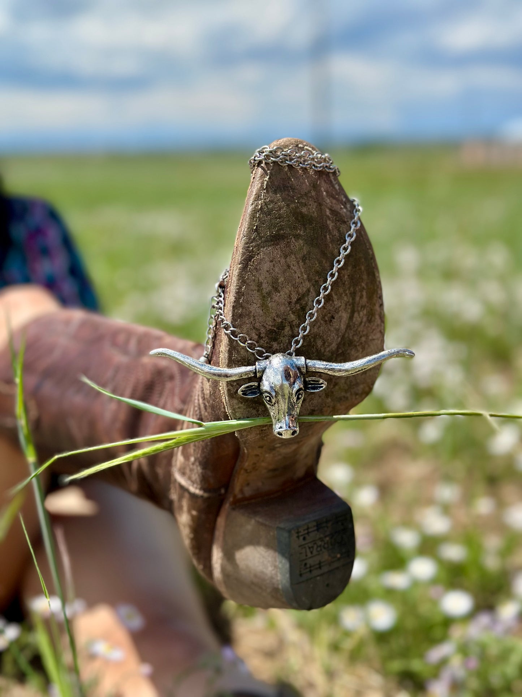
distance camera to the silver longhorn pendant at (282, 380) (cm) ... 47
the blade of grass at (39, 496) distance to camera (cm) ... 52
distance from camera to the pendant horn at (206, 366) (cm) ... 48
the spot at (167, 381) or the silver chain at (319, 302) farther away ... spot at (167, 381)
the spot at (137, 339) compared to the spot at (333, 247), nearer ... spot at (333, 247)
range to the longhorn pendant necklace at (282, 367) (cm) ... 47
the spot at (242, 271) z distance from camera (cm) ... 49
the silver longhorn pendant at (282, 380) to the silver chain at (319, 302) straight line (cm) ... 5
